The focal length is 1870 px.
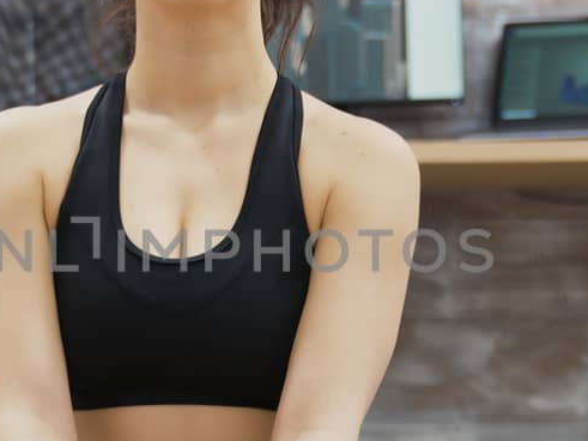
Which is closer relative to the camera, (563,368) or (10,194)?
(10,194)

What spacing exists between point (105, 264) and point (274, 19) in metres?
0.35

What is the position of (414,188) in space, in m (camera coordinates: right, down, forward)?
(0.10, -0.03, 1.54)

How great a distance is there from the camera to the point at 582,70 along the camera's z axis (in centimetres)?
394

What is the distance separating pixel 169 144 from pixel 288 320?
0.19 m

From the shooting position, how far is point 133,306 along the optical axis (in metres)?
1.46

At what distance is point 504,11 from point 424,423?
0.92 m

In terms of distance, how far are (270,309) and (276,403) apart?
85 millimetres

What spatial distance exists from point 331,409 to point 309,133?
0.24 meters

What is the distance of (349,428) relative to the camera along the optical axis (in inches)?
56.5

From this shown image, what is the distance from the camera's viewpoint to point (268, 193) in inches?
59.0

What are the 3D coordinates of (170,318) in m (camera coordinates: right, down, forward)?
(-0.10, 0.08, 1.46)

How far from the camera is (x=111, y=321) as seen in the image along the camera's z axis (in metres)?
1.47

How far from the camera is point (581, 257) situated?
4.08 meters

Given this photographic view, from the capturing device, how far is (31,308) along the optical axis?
145 cm

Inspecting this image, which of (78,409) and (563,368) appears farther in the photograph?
(563,368)

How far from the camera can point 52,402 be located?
1443 millimetres

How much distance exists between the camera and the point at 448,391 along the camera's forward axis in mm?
4084

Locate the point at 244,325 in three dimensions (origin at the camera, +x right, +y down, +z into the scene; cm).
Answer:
(-4, 8, 147)

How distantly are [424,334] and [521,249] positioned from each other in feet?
0.92
